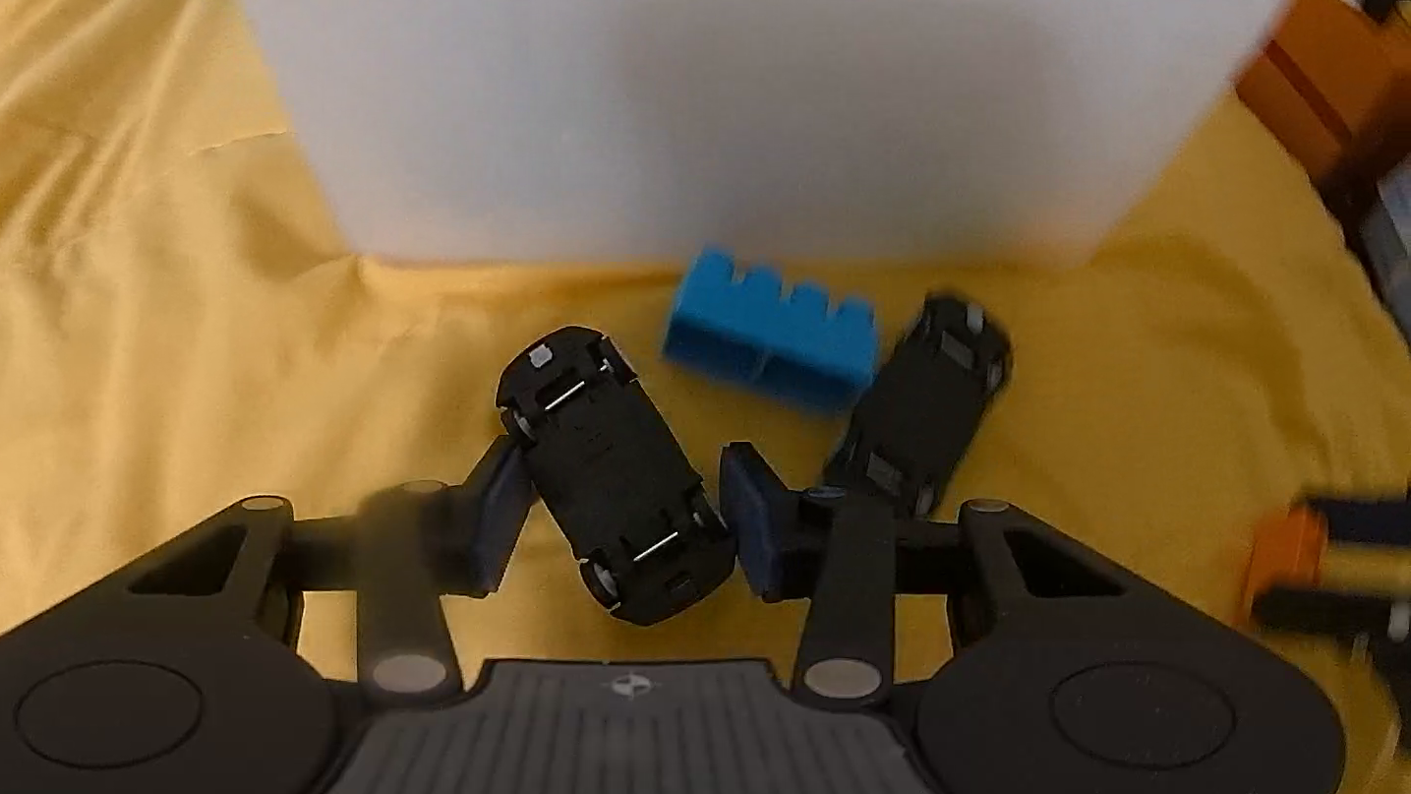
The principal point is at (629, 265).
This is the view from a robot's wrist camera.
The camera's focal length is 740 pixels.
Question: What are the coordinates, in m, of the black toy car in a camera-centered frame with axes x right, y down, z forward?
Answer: (-0.002, 0.036, 0.139)

